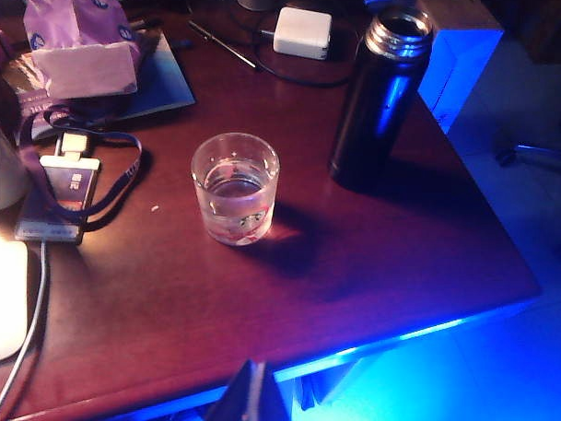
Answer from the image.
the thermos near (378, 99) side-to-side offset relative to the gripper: right by 7.9 centimeters
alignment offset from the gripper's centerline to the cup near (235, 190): left by 5.8 centimeters, down by 12.0 centimeters
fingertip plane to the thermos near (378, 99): 31.2 centimeters
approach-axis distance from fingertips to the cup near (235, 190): 31.7 centimeters
